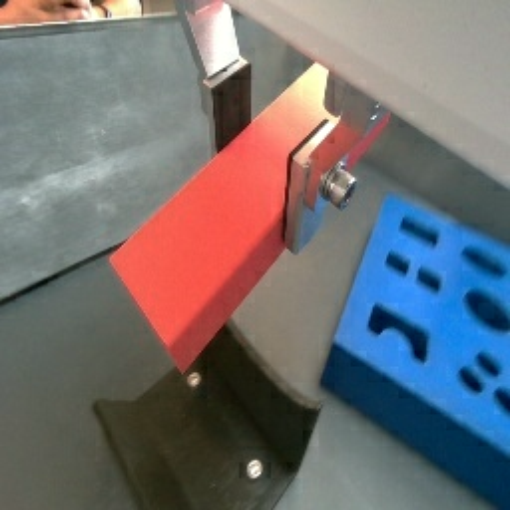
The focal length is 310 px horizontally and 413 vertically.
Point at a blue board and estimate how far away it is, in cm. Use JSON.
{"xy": [423, 343], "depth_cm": 28.1}
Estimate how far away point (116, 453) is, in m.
0.20
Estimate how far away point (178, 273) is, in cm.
12.0
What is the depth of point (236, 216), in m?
0.13
